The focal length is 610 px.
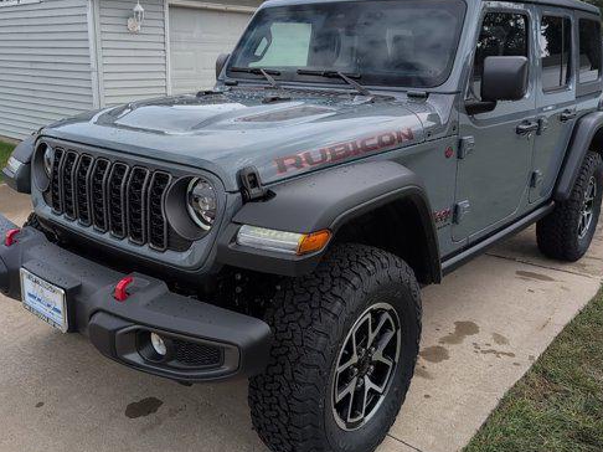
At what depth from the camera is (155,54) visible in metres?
8.83

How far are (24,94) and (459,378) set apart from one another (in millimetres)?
8847

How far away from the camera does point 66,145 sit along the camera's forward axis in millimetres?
2610

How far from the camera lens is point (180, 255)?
214 centimetres

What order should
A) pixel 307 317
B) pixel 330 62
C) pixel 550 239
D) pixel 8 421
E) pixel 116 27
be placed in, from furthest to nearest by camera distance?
pixel 116 27 → pixel 550 239 → pixel 330 62 → pixel 8 421 → pixel 307 317

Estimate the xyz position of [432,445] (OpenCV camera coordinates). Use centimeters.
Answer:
(55, 92, 263)

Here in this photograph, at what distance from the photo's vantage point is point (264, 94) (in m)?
3.24

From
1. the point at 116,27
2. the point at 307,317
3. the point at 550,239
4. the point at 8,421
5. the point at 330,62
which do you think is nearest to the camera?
the point at 307,317

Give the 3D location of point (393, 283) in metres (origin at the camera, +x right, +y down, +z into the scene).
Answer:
(0.36, 0.22, 2.39)

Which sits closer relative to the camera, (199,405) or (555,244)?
(199,405)

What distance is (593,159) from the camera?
4.64m

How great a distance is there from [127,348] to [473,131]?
79.6 inches

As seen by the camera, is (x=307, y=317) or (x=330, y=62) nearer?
(x=307, y=317)

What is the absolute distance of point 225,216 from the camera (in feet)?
6.69

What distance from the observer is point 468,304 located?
13.3ft

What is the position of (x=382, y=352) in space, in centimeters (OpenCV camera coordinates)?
(34, 52, 258)

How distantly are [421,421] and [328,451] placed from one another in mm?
698

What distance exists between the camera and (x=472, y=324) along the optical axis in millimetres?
3762

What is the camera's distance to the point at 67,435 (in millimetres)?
2627

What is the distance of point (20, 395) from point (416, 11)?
277cm

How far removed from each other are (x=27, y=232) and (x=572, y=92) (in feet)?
11.9

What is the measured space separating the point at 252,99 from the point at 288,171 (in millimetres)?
1039

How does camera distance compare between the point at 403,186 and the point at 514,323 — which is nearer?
the point at 403,186
